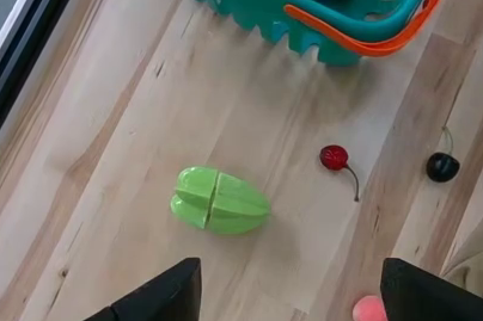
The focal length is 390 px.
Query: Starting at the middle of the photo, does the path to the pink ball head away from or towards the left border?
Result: away from
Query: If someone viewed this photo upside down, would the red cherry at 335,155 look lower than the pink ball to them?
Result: yes
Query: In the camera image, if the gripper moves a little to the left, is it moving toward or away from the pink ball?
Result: away from
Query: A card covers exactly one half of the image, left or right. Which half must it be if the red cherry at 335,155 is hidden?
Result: right
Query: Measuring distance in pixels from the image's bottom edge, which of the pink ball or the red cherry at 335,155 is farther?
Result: the red cherry
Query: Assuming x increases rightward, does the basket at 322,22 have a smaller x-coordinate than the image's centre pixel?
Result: no
